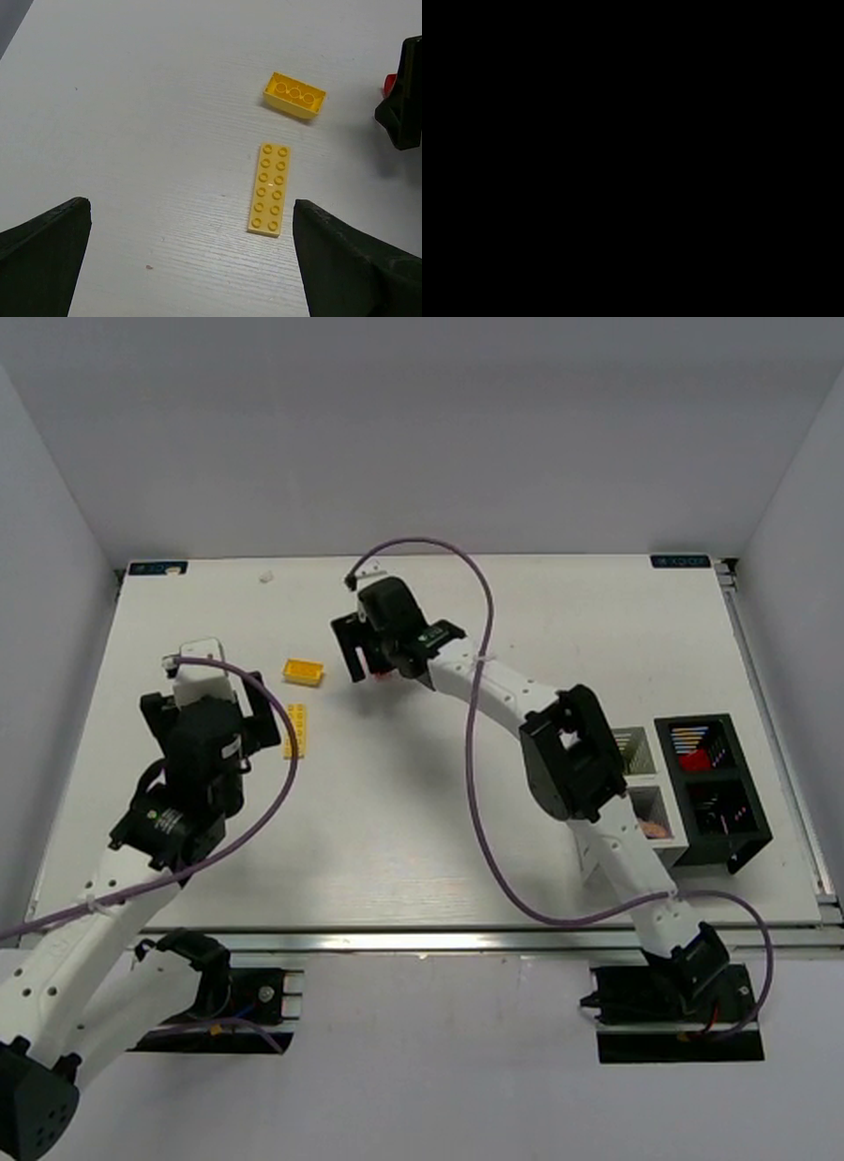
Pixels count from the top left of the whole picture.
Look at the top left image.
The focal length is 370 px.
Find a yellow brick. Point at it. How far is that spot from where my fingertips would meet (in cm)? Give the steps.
Where the fingertips would meet: at (189, 207), depth ≈ 14.9 cm
Yellow brick: at (295, 94), depth ≈ 40.9 cm
Ahead = object depth - fingertip depth = 40.9 - 14.9 = 26.0 cm
Right of the fingertips ≈ 10.7 cm
Down from the fingertips ≈ -9.5 cm
Distance = √(ahead² + right² + down²) = √(26.0² + 10.7² + (-9.5)²) = 29.7 cm
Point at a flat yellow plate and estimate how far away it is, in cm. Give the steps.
Position in the image: (271, 188)
Edges: (263, 234), (277, 144)
Size in pixels = √((277 - 263)² + (234 - 144)²) = 91 px
True size ≈ 9.7 cm
Distance from the camera = focal length · true size / size in pixels = 370 · 9.7 / 91 = 39.4 cm
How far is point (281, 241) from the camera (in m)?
0.362
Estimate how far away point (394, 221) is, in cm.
36.9
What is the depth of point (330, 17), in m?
0.472
